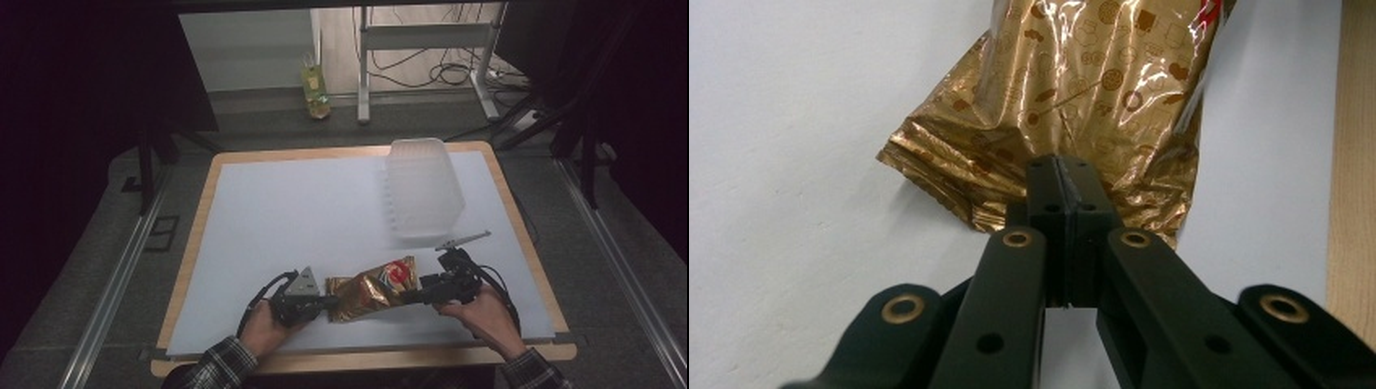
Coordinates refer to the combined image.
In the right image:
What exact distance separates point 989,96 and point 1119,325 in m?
0.07

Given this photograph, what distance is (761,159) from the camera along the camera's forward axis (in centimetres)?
11.7

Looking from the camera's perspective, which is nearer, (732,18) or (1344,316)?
(1344,316)

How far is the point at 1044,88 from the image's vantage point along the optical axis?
0.317 feet

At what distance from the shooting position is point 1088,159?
9.7 cm

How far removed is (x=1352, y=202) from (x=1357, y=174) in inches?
0.52

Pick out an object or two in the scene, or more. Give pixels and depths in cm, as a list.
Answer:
- bag [1078,89]: 9.7 cm

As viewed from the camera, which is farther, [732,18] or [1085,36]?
[732,18]

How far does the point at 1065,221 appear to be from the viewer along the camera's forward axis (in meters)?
0.07

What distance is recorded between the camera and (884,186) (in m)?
0.12

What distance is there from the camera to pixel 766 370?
8.9 cm

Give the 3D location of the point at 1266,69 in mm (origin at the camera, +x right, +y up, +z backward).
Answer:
(101, 54, -151)

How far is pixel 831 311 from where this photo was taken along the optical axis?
0.315ft

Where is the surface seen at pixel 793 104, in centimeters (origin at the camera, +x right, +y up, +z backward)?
(-8.8, 3.3, -12.8)

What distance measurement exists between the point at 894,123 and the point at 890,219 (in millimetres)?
38

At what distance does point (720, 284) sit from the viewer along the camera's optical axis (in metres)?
0.10

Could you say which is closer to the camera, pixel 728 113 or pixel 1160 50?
pixel 1160 50

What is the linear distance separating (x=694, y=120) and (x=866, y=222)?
3.01 inches
